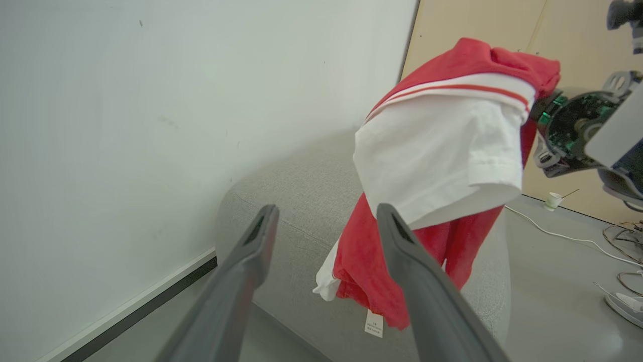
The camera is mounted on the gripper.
What's the camera depth reading for the paper cup at pixel x=552, y=201?
1.138 metres

What distance separates the seat at pixel x=291, y=195 from the camera?
0.494 metres

How far away does the wooden panel at pixel x=503, y=25 sit from the point where this was shot?
1.023 metres

The spot at x=313, y=92 or the spot at x=228, y=207: which one is farther away from the camera?
the spot at x=313, y=92

